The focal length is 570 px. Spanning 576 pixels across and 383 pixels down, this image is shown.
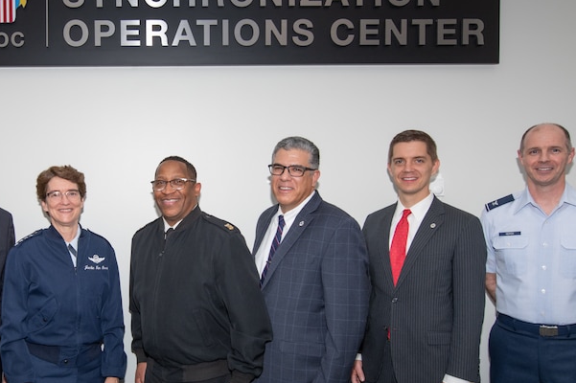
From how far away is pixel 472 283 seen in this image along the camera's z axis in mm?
2525

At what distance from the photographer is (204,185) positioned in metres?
3.11

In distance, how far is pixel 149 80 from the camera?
3039mm

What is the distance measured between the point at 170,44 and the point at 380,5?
118 cm

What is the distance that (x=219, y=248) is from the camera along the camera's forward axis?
7.68ft

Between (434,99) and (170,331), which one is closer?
(170,331)

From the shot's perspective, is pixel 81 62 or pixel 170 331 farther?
pixel 81 62

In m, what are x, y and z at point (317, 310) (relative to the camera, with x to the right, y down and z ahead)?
(0.11, 0.48, 2.40)

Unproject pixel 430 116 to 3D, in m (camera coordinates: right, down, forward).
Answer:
(0.77, -0.42, 3.27)

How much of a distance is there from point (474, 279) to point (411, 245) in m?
0.28

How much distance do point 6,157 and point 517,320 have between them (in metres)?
2.69

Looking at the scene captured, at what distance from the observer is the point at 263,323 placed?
233 centimetres

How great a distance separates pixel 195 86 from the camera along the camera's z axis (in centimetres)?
308

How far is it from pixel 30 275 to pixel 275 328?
106cm

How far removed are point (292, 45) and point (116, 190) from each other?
1.26 m

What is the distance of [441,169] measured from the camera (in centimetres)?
330

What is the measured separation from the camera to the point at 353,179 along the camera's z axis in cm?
323

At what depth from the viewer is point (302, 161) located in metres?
2.46

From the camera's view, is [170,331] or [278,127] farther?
[278,127]

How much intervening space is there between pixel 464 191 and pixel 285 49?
1.26 metres

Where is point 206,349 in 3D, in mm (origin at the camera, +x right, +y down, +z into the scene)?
(-336, 641, 2320)
